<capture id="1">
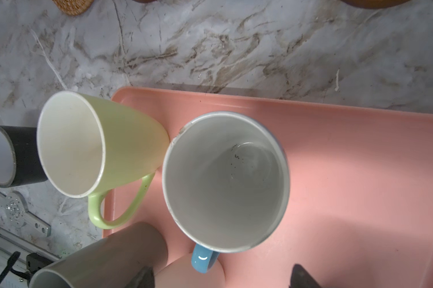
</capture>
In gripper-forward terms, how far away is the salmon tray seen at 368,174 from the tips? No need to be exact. The axial distance from the jaws to the salmon tray seen at 368,174 is 4 inches.
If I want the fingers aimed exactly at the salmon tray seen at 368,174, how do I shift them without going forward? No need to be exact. Pointing the fingers straight at the salmon tray seen at 368,174 calls for a shift of 5 inches to the right and 0 inches up.
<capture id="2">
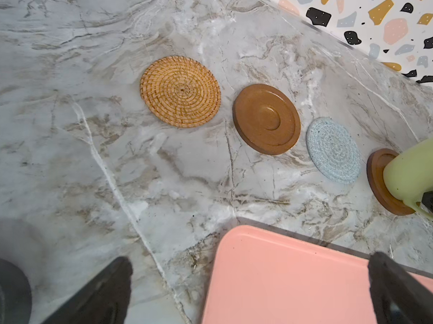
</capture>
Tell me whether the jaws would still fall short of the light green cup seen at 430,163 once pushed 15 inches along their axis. No
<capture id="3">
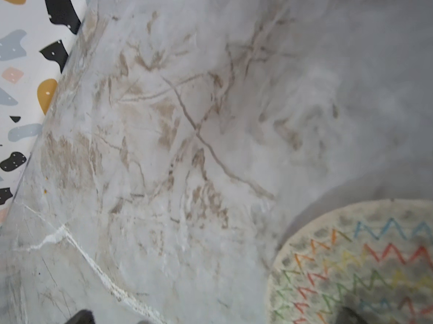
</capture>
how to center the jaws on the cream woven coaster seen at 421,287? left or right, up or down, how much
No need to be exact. To line the gripper up with the cream woven coaster seen at 421,287, it should move 3 inches to the right and 1 inch up.
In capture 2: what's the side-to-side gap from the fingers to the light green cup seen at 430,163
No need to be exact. Laterally, the light green cup seen at 430,163 lies away from the gripper tips by 10 inches to the right.
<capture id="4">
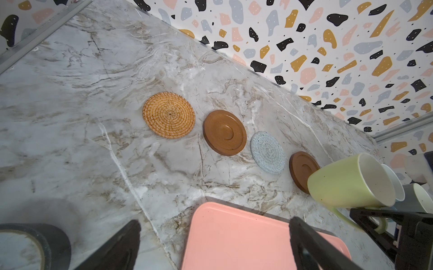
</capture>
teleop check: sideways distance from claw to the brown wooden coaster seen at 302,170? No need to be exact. To line the gripper up with the brown wooden coaster seen at 302,170, it needs to move 9 inches to the right.
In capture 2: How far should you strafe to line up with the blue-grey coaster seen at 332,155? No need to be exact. For the fingers to line up with the blue-grey coaster seen at 332,155, the hand should shift 5 inches to the right.
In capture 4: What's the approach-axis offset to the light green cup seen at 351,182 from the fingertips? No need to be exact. Depth-wise, along the approach, the light green cup seen at 351,182 lies in front of the fingers by 5 inches.
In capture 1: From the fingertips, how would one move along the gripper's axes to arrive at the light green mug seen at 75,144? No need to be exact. My fingers reach the light green mug seen at 75,144 once I move 6 inches to the left, 1 inch up and 5 inches forward.
